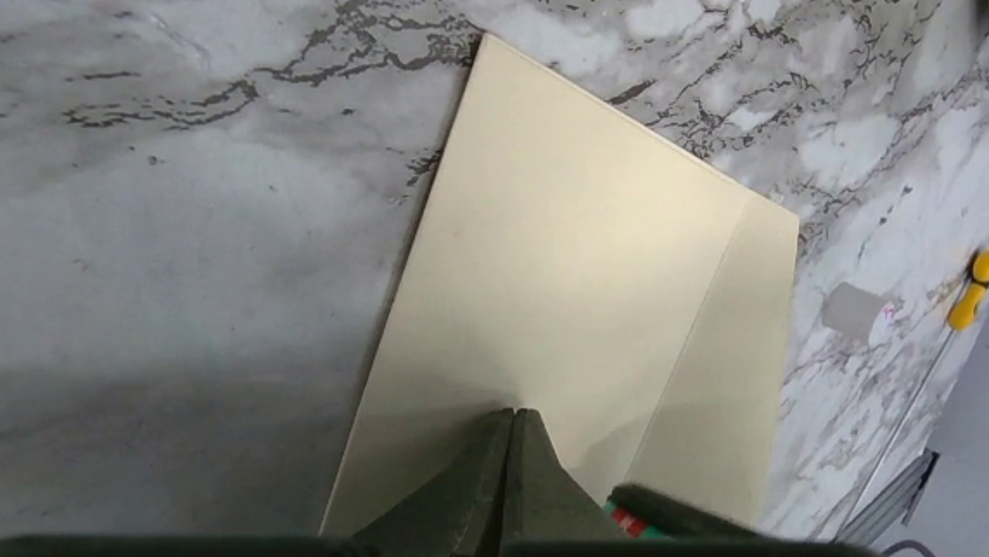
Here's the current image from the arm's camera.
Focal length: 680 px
(1) What left-right shift would put the TCP in line with the pale yellow paper envelope located at x=597, y=282? Use m.
Solution: Right by 0.020 m.
(2) By how much should the gripper move forward to bring its tips level with the pale yellow paper envelope located at x=597, y=282? Use m.
Solution: 0.028 m.
